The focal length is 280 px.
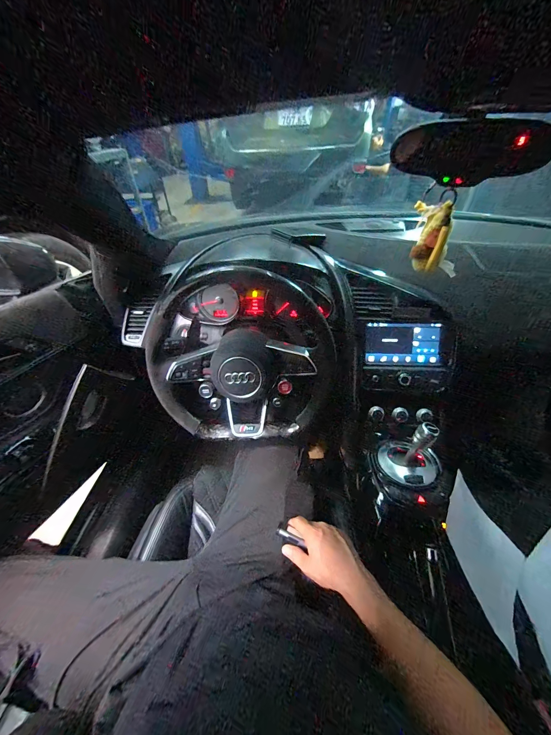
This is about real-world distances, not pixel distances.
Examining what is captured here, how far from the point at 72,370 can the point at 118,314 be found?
0.178m

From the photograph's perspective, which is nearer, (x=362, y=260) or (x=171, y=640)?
(x=171, y=640)

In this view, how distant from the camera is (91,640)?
45.4cm

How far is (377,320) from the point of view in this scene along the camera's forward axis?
701mm

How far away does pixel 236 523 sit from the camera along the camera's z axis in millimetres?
567

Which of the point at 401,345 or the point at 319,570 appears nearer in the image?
the point at 319,570

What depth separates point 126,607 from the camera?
1.580ft

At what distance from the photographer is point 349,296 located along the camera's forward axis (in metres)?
0.711

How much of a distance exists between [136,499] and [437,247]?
0.922 m

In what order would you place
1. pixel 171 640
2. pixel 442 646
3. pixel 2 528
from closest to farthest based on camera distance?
pixel 171 640 → pixel 442 646 → pixel 2 528

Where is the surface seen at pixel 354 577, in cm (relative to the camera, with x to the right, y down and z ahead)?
(11.6, 30.9, 41.6)

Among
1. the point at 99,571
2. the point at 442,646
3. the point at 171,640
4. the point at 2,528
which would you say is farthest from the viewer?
the point at 2,528

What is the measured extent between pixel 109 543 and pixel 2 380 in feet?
1.477

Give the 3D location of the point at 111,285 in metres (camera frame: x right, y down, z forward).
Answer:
(-0.406, -0.203, 0.697)

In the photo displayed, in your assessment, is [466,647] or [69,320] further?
[69,320]

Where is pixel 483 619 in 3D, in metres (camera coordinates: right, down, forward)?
(0.310, 0.375, 0.419)

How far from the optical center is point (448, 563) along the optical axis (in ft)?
1.584

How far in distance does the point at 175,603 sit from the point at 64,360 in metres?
0.575

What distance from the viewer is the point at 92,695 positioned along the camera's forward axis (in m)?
0.411

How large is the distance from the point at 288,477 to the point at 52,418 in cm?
58.6

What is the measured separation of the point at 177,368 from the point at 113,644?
0.456 metres

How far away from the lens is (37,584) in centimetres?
50.1

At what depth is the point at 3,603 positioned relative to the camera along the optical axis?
48.8 centimetres
